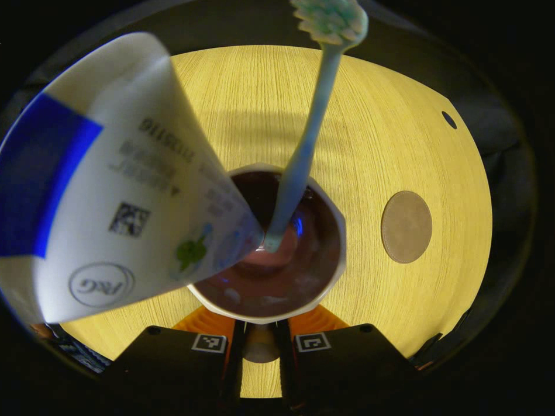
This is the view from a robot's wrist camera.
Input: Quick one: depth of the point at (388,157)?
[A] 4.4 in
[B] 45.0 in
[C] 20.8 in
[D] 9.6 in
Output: [D]
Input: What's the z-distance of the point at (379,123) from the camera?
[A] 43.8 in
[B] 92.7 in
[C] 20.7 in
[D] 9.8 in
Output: [D]
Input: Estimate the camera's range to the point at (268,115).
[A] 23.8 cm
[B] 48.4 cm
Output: [A]
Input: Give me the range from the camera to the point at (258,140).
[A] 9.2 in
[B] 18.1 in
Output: [A]
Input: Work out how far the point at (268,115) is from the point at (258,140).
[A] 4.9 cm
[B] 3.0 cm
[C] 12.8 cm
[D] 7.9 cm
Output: [A]
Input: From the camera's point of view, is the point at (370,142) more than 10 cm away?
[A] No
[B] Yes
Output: [B]
